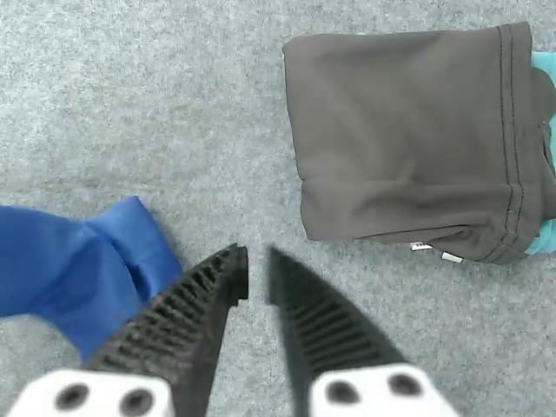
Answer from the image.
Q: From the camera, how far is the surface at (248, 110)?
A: Approx. 298 mm
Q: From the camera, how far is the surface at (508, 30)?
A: Approx. 256 mm
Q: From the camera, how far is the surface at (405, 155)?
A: Approx. 259 mm
